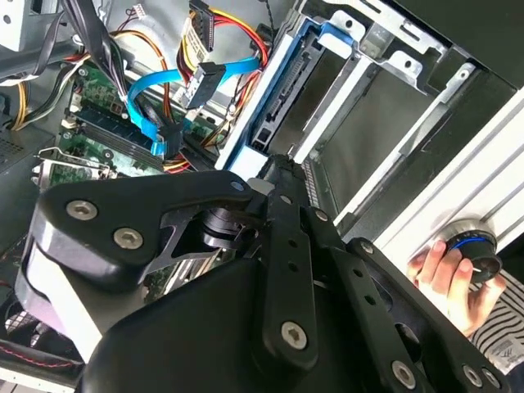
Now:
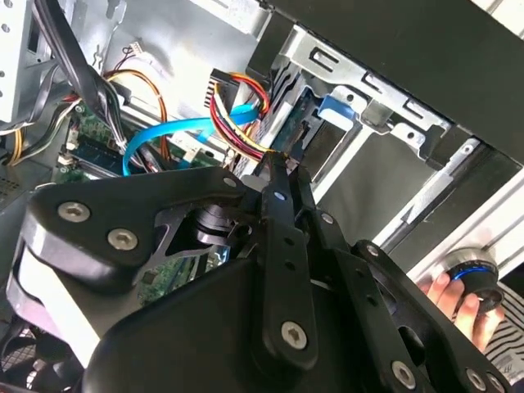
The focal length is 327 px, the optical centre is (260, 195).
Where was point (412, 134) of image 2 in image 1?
[409, 63]
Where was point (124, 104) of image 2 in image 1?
[127, 68]
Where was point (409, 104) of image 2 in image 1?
[406, 25]
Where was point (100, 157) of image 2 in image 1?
[103, 120]
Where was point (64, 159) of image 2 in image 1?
[67, 122]
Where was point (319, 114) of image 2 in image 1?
[320, 40]
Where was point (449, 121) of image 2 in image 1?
[446, 43]
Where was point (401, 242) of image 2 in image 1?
[399, 175]
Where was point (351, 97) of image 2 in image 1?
[350, 23]
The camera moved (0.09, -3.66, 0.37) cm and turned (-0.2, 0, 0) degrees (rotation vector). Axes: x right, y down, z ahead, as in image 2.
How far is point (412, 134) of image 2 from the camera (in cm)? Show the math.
Same point in image 1: (409, 63)
Lens distortion: small
Without the rotation = (409, 63) rotated by (0.2, 0, 0) degrees = (409, 62)
Disparity in y = 62 - 134 = -72 px
Pixels from centre = 62 - 195 = -133 px
Depth = (focal length · move down - pixels from centre · move ahead) / disparity = (327 · (-3.66) - (-133) · 0.37) / (-72) = (-1196.82 - (-49.21)) / (-72) = -1147.61 / (-72) = 15.9 cm
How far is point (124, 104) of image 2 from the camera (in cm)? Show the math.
Same point in image 1: (127, 68)
Lens distortion: small
Without the rotation = (127, 68) rotated by (0.2, 0, 0) degrees = (127, 67)
Disparity in y = 67 - 104 = -37 px
Pixels from centre = 67 - 195 = -128 px
Depth = (focal length · move down - pixels from centre · move ahead) / disparity = (327 · (-3.66) - (-128) · 0.37) / (-37) = (-1196.82 - (-47.36)) / (-37) = -1149.46 / (-37) = 31.1 cm
